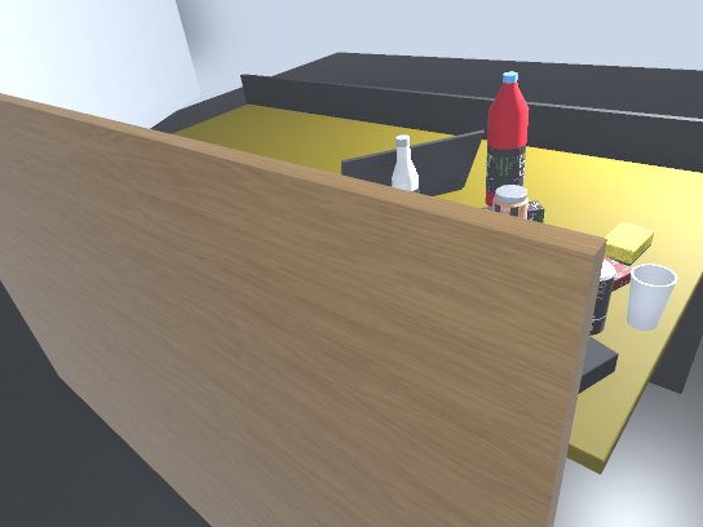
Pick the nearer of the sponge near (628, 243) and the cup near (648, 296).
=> cup
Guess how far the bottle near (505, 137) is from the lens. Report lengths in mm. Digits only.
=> 1181
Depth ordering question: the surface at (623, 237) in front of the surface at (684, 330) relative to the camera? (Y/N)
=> Y.
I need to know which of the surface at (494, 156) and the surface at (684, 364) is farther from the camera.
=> surface at (684, 364)
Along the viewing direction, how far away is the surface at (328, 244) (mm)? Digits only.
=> 427
